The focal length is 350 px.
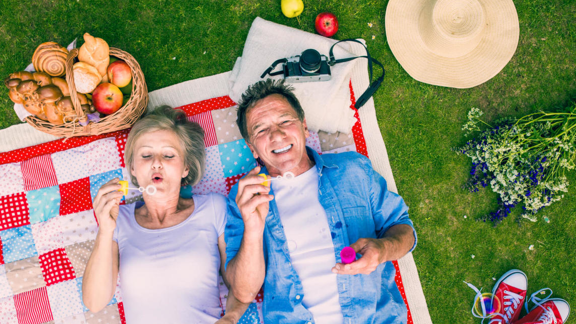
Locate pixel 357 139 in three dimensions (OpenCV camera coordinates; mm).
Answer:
(675, -222, 3401)

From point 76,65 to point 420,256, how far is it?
3435 millimetres

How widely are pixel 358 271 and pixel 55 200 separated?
286cm

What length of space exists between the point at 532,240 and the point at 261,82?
3.02 m

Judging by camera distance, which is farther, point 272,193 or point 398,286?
point 398,286

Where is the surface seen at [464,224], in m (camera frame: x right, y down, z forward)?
(1.73, 0.61, 3.43)

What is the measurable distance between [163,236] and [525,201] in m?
3.21

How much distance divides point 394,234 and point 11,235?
11.2 ft

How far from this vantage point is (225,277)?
2.81 m

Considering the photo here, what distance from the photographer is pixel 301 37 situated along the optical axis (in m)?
3.28

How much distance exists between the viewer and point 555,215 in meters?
3.41

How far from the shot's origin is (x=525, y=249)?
135 inches

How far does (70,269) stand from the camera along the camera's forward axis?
319 cm

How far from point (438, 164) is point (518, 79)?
1.14m

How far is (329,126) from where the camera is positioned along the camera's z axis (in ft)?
10.8

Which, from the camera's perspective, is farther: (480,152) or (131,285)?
(480,152)

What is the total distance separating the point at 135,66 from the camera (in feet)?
9.61

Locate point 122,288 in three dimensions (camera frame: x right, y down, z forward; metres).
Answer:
(-1.31, 1.00, 2.76)

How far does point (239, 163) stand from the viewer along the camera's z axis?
332 cm

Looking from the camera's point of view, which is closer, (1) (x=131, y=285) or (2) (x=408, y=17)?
(1) (x=131, y=285)

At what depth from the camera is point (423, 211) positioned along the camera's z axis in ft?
11.2
